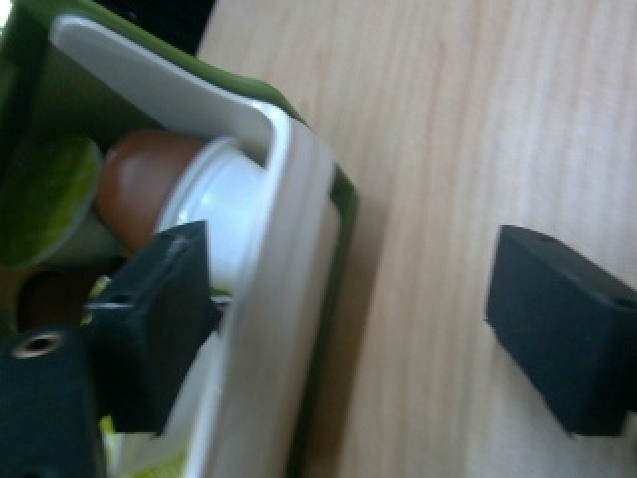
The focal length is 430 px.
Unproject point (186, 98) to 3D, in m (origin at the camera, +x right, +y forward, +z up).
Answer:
(-0.040, 0.130, 0.042)

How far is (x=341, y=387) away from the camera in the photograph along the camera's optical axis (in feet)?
0.522

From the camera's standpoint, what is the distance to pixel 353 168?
19.5 cm

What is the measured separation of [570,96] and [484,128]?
2.7 cm

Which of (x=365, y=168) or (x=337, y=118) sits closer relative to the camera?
(x=365, y=168)

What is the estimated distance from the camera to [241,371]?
10.1cm

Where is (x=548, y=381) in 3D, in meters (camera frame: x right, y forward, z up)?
(0.042, 0.080, -0.026)

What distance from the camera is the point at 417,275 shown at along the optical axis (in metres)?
0.149

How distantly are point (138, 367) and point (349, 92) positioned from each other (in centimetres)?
18.3

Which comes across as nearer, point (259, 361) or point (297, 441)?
point (259, 361)

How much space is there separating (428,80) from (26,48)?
138mm

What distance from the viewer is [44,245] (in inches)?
5.59

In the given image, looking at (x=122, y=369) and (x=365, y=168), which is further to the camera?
(x=365, y=168)

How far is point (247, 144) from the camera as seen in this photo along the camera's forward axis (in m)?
0.145

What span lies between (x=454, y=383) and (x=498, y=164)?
2.73 inches

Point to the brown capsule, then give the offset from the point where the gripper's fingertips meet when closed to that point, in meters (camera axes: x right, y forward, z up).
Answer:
(136,184), offset (-0.065, 0.021, 0.025)

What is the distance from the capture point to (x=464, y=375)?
12.4 centimetres

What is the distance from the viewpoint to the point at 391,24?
209 millimetres
